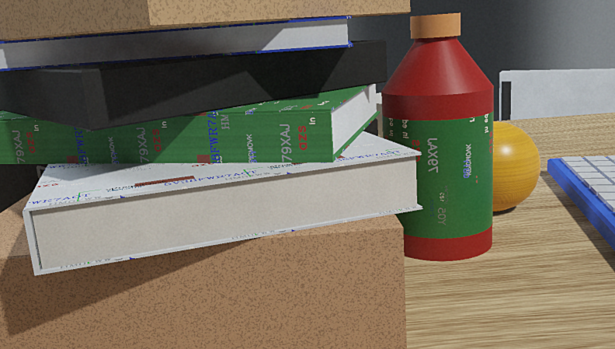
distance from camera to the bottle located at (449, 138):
343 millimetres.
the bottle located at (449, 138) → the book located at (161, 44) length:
176 millimetres.
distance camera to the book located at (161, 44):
249 millimetres.
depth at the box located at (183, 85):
235 millimetres.
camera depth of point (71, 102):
222 millimetres.
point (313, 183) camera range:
230 millimetres.
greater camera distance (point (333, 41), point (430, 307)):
Point (430, 307).
